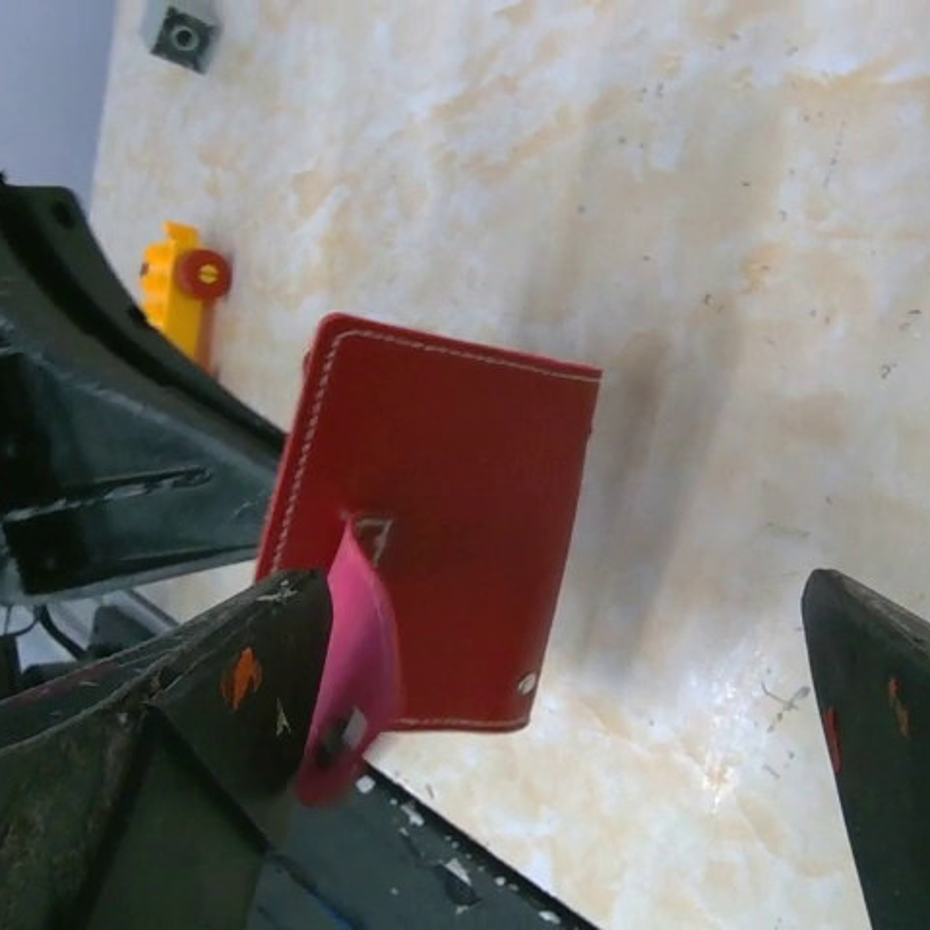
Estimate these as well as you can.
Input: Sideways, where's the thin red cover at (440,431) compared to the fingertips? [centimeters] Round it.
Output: Something like 3cm to the left.
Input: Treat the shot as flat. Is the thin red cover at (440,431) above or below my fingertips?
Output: The thin red cover at (440,431) appears above the fingertips in the shot.
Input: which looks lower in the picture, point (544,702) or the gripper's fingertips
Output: Point (544,702) is lower in the picture.
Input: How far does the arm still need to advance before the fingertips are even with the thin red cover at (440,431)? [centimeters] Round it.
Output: Something like 4cm.
